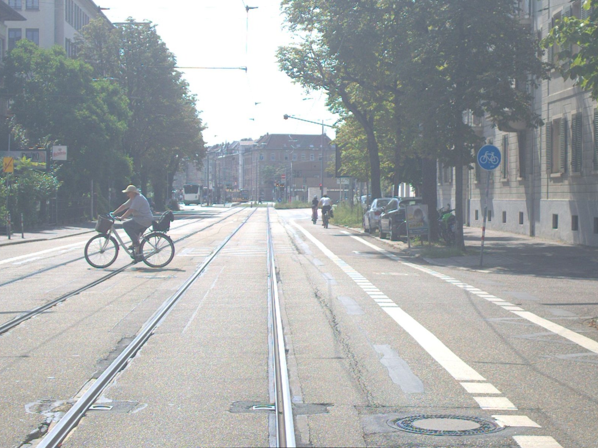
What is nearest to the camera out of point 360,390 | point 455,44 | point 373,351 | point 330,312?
point 360,390

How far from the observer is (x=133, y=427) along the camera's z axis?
27.8ft

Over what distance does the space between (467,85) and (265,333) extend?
22.2 meters

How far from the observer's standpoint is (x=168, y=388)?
1014cm

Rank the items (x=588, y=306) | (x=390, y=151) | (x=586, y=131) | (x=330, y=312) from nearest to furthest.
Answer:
(x=330, y=312) < (x=588, y=306) < (x=586, y=131) < (x=390, y=151)

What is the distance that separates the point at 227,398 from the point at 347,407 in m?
0.91

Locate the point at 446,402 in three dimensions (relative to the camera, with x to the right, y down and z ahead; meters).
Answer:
(1.11, 1.33, 9.63)

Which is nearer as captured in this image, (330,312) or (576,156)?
(330,312)

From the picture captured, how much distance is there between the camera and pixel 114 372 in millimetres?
11127

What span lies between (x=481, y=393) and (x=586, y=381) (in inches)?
58.7

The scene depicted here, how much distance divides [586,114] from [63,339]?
27.1 meters

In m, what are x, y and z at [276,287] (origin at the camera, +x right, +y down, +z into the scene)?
(-0.36, 1.04, 21.08)

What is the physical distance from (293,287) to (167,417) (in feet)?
40.6

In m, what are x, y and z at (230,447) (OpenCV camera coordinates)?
(-0.42, 1.36, 7.84)

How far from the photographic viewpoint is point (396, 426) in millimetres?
8588

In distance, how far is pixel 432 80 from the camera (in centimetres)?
3351

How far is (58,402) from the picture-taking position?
9.34 meters

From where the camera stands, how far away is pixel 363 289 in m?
20.8

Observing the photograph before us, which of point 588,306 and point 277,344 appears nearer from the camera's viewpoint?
point 277,344

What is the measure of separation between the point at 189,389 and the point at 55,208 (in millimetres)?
53212

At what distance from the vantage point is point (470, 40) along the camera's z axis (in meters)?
34.0

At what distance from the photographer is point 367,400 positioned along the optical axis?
9.61 m

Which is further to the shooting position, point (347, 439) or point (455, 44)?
point (455, 44)
